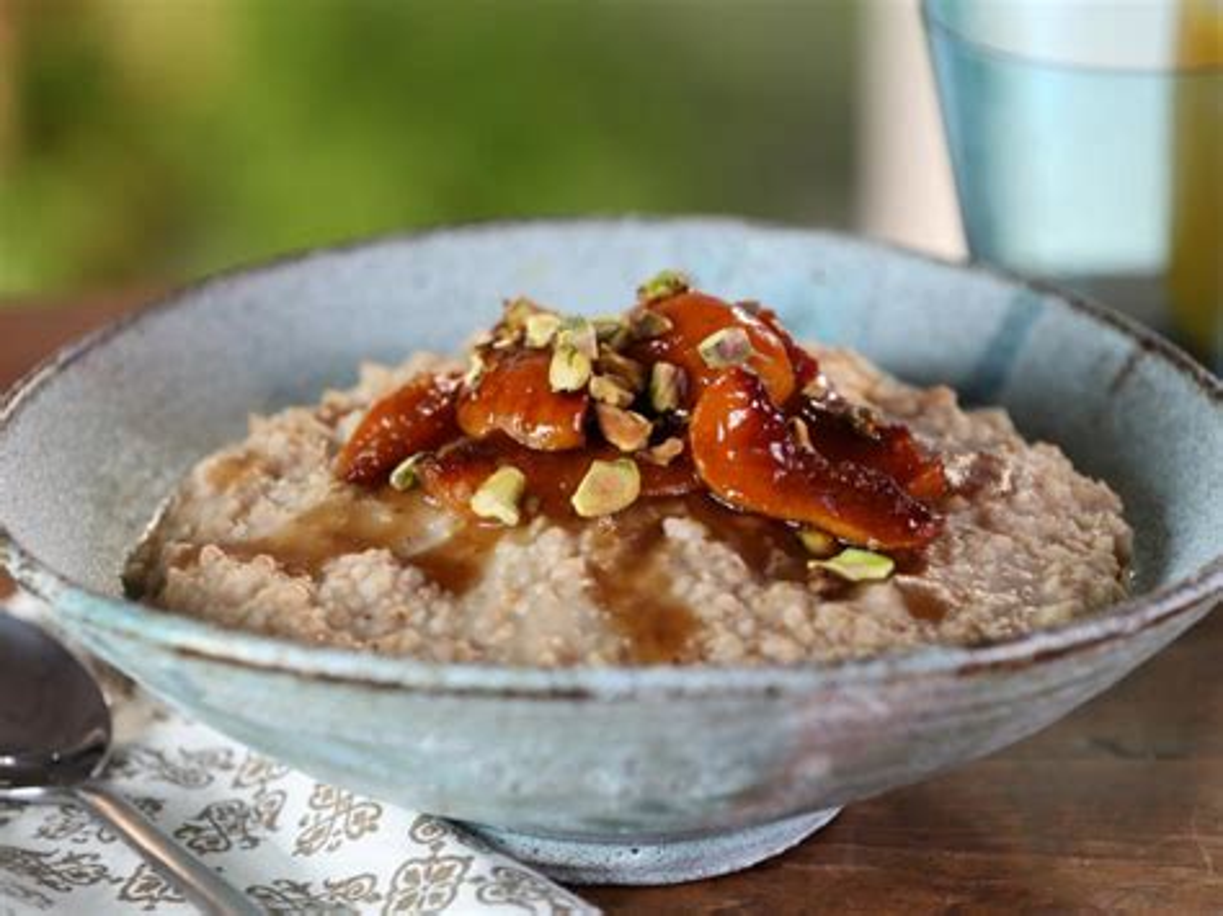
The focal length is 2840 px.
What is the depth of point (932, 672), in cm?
39.4
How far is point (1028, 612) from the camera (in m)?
0.447
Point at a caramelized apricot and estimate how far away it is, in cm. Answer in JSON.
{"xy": [540, 473], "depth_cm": 45.8}
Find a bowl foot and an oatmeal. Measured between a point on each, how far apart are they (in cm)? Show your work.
Bowl foot: at (654, 855), depth ~ 45.1 cm
Oatmeal: at (633, 501), depth ~ 45.1 cm
Gap across the image ~ 5.6 cm
Depth gap = 45.1 - 45.1 = 0.0 cm
Total distance = sqrt(gap across the image**2 + depth gap**2) = sqrt(5.6**2 + 0.0**2) = 5.6 cm
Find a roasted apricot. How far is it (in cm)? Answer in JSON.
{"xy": [795, 470], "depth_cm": 45.0}
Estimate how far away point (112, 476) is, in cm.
51.7
